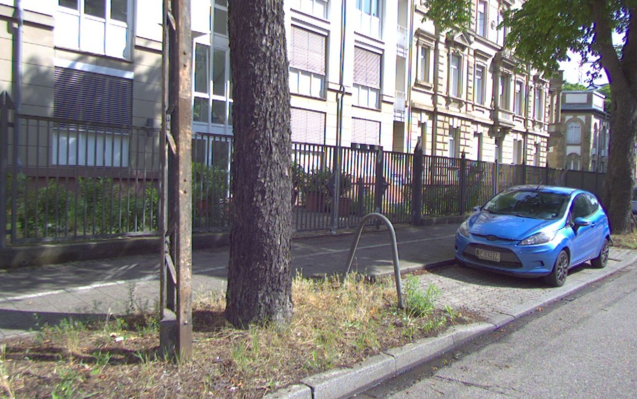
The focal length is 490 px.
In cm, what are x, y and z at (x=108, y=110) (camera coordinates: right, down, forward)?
(-582, -236, 1321)

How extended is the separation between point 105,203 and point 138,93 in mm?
3550

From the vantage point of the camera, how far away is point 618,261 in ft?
33.6

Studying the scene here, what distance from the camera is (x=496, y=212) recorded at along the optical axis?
8469 mm

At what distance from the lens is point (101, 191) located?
13242mm

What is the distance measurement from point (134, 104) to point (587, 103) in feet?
146

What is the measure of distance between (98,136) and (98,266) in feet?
24.1

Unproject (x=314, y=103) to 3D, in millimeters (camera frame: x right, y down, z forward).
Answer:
(-173, -3613, 19033)

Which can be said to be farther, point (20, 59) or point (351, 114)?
point (351, 114)

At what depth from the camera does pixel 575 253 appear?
8114 mm

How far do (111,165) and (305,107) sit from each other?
7.95 metres

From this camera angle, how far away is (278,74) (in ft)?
13.6

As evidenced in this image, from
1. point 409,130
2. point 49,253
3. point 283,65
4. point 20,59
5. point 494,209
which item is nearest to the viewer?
point 283,65

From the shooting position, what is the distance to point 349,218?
46.6ft

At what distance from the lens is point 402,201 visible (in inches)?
673

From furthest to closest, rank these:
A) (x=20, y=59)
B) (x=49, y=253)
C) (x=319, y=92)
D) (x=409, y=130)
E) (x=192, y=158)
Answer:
(x=409, y=130) → (x=319, y=92) → (x=20, y=59) → (x=49, y=253) → (x=192, y=158)

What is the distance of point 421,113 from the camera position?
24836 millimetres

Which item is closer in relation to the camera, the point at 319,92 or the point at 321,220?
the point at 321,220

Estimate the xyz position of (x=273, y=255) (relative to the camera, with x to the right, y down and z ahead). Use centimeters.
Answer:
(-76, 88, 811)

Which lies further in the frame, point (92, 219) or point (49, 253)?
point (92, 219)

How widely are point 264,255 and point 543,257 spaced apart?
425cm

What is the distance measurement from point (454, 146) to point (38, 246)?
2433cm

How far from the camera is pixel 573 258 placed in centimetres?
811
